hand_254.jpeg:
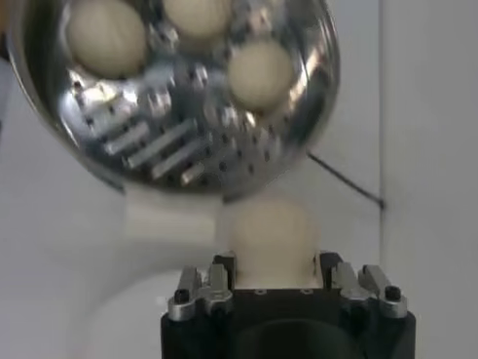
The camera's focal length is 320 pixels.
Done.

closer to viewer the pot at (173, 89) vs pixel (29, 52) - pixel (29, 52)
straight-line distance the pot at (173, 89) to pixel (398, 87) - 439 millimeters
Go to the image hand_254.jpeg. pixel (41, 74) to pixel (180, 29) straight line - 144 millimeters
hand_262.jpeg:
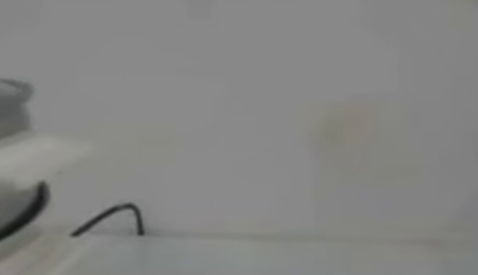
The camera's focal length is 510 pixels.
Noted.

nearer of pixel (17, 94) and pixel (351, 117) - pixel (17, 94)
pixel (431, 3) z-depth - 582 millimeters
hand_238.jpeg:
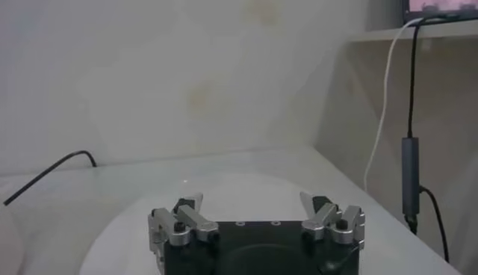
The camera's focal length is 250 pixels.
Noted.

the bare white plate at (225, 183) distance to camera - 446 millimeters
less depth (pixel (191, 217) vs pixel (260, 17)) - pixel (191, 217)
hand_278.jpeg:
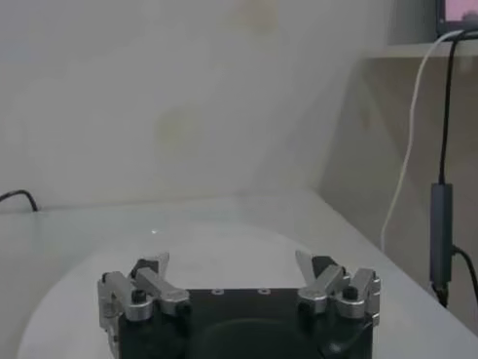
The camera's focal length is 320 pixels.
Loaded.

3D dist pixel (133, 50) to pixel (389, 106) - 491 millimeters
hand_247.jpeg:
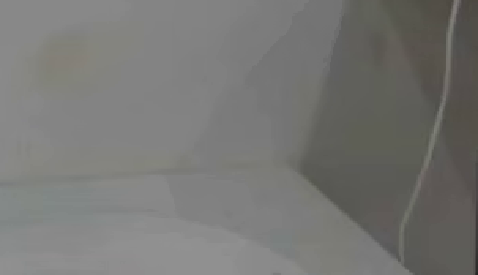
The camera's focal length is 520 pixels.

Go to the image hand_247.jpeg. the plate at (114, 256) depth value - 420 millimeters
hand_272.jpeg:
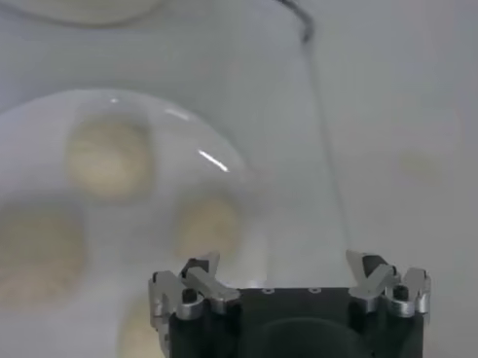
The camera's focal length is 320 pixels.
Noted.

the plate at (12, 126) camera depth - 307 millimeters
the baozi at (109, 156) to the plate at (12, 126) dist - 83 millimeters
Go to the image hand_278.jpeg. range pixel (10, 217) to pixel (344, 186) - 641 millimeters
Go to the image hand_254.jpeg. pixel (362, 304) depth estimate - 142 millimeters
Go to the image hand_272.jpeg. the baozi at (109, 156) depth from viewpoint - 348 millimeters
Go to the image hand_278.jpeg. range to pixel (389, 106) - 648 millimeters
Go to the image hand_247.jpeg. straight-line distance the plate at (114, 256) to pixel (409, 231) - 490 millimeters
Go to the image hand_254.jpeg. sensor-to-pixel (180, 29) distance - 356 millimeters
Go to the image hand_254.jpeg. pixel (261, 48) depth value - 346 millimeters
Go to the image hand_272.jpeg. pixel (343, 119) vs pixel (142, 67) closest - pixel (142, 67)
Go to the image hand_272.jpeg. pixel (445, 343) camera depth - 369 millimeters
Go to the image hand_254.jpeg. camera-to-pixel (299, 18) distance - 358 millimeters
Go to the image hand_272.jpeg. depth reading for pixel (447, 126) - 348 millimeters
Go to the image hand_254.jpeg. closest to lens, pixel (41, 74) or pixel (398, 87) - pixel (41, 74)
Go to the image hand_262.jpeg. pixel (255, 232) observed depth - 652 millimeters
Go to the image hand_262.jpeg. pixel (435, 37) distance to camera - 587 millimeters
